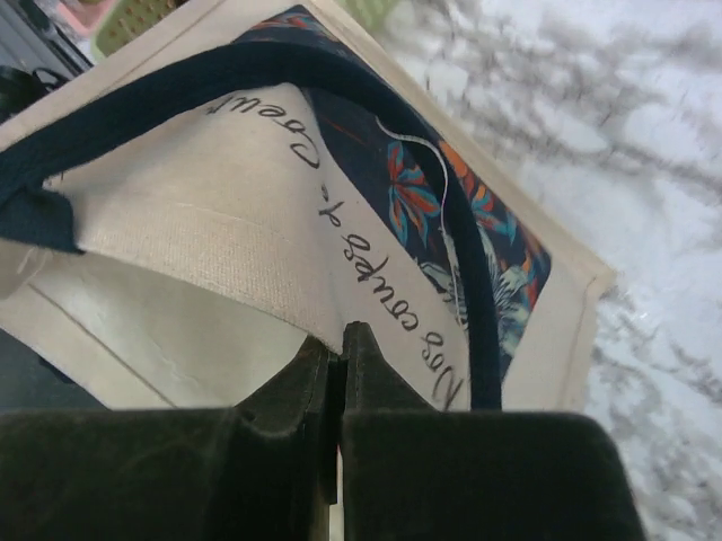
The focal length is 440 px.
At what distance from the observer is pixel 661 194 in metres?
0.377

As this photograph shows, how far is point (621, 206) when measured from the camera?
0.387 meters

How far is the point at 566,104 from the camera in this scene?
1.314 feet

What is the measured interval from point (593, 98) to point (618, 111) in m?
0.024

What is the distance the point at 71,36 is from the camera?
0.590m

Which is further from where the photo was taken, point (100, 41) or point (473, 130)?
point (100, 41)

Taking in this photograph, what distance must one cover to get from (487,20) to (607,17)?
104 millimetres

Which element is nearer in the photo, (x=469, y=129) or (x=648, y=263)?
(x=648, y=263)

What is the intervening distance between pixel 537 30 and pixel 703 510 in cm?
44.3

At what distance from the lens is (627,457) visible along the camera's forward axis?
384 millimetres

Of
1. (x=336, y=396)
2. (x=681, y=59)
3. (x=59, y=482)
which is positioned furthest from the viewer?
(x=681, y=59)

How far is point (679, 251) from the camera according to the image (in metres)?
0.373

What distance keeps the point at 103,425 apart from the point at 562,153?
43.6cm

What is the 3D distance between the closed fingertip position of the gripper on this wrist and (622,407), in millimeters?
346

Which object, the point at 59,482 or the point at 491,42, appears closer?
the point at 59,482

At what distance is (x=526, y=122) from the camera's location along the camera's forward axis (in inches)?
16.19

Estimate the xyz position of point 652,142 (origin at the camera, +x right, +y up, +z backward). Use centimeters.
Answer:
(25.0, 11.3, -37.9)

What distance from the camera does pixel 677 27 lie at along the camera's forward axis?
0.374m

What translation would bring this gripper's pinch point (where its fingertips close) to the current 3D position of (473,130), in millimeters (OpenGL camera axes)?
(111, 157, -277)

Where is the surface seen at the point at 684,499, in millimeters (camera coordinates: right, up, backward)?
(271, -192, -371)

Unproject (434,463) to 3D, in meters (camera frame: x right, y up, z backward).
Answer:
(0.005, -0.014, -0.031)

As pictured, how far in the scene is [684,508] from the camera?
371 mm

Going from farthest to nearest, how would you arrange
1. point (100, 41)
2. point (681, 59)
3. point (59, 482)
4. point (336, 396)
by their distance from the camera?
point (100, 41)
point (681, 59)
point (336, 396)
point (59, 482)

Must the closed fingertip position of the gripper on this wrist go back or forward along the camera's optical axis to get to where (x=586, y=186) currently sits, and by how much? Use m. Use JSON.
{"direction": "forward", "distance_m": 0.247}

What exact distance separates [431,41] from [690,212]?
28.5 centimetres

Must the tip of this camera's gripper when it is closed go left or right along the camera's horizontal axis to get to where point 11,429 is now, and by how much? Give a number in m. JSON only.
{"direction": "left", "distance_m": 0.021}

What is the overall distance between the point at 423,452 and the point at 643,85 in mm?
459
